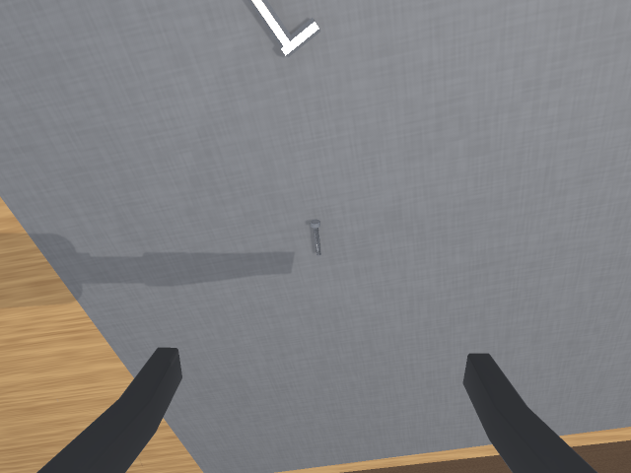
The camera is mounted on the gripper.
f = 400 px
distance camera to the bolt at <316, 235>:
22.7 centimeters
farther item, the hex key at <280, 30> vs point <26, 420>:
Point <26, 420>
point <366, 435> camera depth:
35.1 centimeters
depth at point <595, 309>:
27.1 centimeters
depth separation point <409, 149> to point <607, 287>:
5.6 centimeters
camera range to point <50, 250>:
23.4 centimeters
